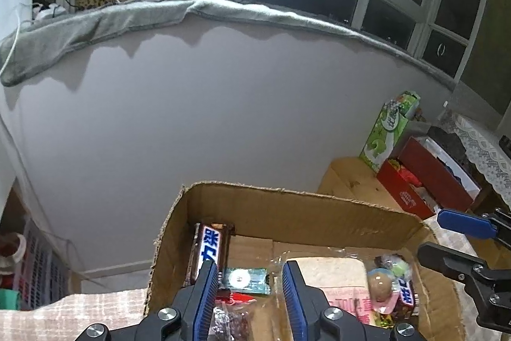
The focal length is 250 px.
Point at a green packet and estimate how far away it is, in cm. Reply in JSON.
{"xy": [240, 280], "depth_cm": 20.3}
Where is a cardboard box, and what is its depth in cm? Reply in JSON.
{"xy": [277, 215], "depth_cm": 22.6}
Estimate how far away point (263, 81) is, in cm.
51.1
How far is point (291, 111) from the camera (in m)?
0.60
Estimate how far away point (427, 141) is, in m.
0.70
